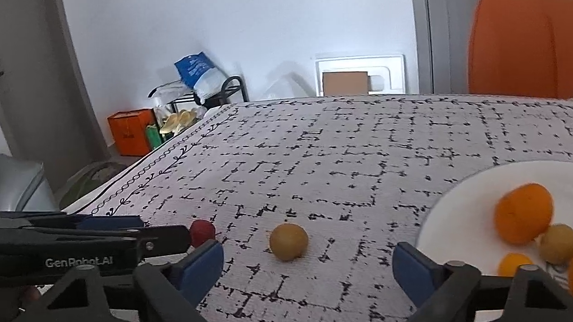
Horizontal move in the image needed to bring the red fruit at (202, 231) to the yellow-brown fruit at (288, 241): right.
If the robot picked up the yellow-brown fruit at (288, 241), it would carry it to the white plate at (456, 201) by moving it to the right in the frame.
